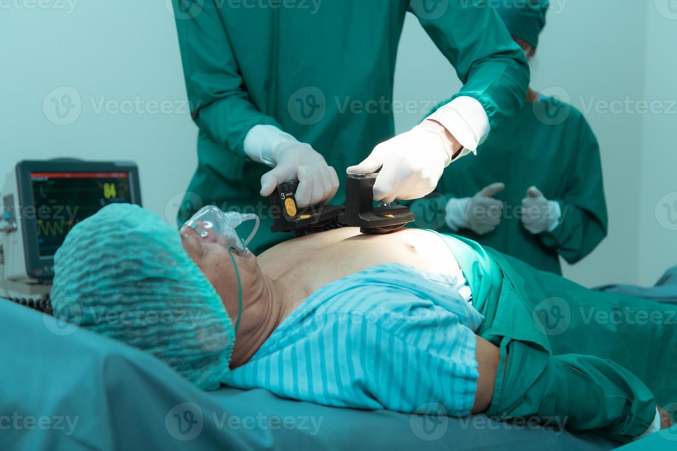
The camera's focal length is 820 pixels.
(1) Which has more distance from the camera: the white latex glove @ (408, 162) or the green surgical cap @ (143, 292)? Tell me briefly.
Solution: Looks like the white latex glove.
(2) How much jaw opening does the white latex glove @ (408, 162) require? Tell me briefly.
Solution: About 104 mm across.
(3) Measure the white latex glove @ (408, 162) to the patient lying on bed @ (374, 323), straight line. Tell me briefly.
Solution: It's about 317 mm.
